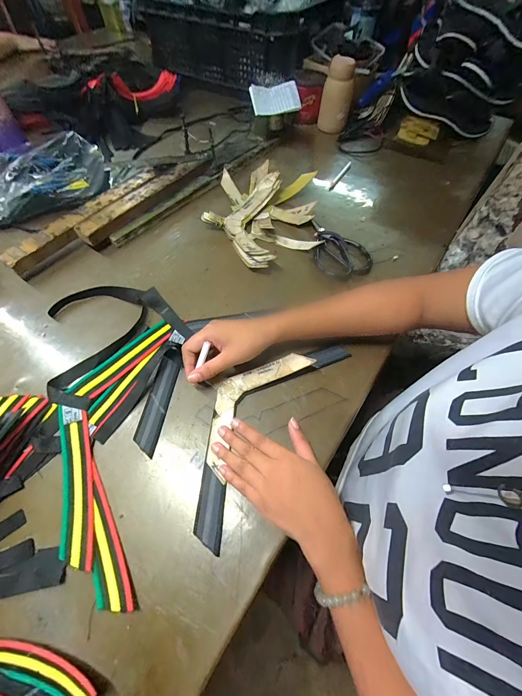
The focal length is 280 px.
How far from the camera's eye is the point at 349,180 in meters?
0.66

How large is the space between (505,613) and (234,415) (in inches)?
10.62

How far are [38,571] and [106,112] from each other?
3.122 feet

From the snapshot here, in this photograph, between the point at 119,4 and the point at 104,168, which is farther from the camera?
the point at 119,4

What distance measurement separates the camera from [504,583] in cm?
15.0

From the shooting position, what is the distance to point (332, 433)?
1.160ft

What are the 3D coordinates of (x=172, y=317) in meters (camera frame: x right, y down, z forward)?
(-0.137, -0.047, 0.433)

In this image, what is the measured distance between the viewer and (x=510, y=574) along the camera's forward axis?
15.0 cm

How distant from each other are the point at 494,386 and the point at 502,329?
0.07 metres

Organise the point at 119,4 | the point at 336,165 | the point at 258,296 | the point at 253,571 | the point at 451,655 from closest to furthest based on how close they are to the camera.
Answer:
the point at 451,655 < the point at 253,571 < the point at 258,296 < the point at 336,165 < the point at 119,4

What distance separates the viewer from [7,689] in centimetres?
23.6

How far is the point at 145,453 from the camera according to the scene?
337mm

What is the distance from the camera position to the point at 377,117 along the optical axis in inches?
30.29

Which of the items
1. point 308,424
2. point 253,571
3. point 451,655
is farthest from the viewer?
point 308,424

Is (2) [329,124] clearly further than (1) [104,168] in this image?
Yes

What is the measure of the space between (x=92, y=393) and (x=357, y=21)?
110.4 centimetres

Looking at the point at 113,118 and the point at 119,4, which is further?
the point at 119,4

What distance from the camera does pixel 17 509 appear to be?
305 mm

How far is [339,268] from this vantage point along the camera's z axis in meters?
0.50

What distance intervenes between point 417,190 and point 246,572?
803mm

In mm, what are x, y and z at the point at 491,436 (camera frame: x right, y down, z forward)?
(161, 62, 196)

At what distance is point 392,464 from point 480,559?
10.1 cm

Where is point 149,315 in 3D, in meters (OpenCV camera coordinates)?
(-0.175, -0.050, 0.439)
